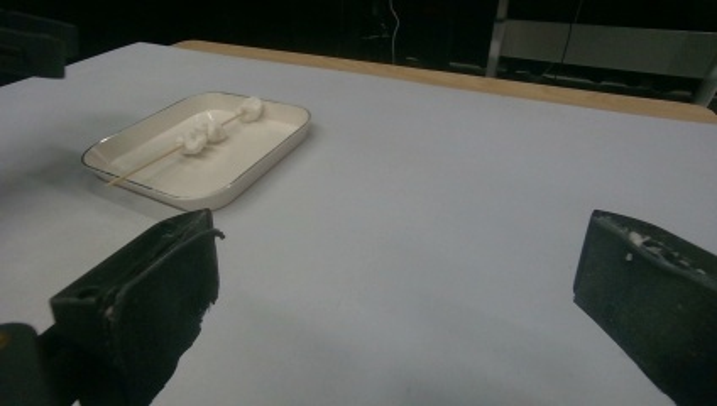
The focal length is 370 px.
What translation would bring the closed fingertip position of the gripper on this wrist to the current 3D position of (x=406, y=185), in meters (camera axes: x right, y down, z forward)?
(0.027, -0.019, 0.160)

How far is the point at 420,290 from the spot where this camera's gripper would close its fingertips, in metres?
0.099

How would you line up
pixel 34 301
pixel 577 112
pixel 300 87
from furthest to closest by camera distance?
1. pixel 300 87
2. pixel 577 112
3. pixel 34 301

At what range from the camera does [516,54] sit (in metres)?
1.569

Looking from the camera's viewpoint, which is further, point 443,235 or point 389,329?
point 443,235

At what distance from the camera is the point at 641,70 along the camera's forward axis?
4.529 feet

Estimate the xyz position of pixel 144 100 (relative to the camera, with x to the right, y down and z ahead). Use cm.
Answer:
(-24.7, -11.8, 42.3)

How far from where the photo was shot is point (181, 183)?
28.5cm

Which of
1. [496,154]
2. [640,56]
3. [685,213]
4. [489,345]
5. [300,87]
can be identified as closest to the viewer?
[489,345]

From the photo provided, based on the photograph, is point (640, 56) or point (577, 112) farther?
point (640, 56)

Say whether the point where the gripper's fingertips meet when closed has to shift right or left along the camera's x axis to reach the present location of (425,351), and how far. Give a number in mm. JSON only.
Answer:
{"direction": "right", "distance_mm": 23}

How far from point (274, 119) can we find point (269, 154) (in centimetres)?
9.0

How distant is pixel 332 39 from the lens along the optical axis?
1560 mm

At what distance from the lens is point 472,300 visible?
0.629ft

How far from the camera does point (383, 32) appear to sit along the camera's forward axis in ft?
5.938

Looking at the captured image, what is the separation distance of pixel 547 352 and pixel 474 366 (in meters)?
0.035

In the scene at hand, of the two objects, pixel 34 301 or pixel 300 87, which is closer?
pixel 34 301

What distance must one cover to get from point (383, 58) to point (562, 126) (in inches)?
65.16

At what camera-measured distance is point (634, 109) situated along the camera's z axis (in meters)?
0.382

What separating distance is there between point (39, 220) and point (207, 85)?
25.1 cm

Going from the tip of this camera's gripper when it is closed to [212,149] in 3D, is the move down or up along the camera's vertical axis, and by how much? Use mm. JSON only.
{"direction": "up", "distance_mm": 54}

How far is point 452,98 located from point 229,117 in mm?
231

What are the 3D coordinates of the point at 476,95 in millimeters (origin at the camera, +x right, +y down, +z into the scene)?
(125, -114, 389)

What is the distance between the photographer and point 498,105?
36.7 centimetres

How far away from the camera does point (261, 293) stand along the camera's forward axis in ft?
0.664

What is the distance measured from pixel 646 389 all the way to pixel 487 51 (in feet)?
5.898

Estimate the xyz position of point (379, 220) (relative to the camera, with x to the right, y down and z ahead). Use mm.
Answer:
(14, 12, 243)
